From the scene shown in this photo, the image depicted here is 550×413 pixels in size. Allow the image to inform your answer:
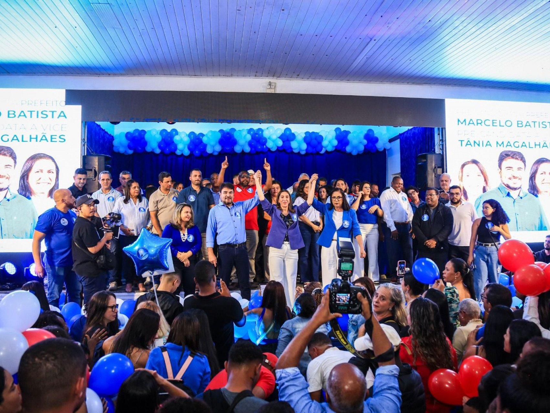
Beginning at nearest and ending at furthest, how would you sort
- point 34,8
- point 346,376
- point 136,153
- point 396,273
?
point 346,376, point 34,8, point 396,273, point 136,153

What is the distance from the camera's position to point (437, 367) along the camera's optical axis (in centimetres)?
237

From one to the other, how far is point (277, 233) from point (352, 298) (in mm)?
3842

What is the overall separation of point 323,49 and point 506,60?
285 centimetres

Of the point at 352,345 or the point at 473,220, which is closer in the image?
the point at 352,345

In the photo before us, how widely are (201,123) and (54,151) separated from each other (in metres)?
3.56

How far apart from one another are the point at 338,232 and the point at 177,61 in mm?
3425

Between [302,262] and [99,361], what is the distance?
4.44 metres

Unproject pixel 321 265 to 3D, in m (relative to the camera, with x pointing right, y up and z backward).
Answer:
(0.67, -0.86, -6.63)

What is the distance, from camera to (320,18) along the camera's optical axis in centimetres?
546

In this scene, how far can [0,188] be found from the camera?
6665mm

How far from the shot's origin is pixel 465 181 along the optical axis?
745cm

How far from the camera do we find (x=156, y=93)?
705 cm

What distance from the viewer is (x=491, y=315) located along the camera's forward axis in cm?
249

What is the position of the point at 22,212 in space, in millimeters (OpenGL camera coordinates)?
(-3666, -84, -6678)

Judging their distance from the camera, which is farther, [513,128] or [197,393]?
[513,128]

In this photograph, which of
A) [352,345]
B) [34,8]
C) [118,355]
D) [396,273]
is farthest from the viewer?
[396,273]

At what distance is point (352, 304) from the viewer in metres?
1.77

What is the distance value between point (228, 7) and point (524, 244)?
3.90m

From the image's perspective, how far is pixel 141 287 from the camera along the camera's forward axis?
5734 mm

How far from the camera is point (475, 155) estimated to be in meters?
7.47

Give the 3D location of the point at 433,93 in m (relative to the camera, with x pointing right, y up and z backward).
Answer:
(2.69, 1.93, -7.75)

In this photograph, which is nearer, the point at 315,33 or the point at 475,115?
the point at 315,33
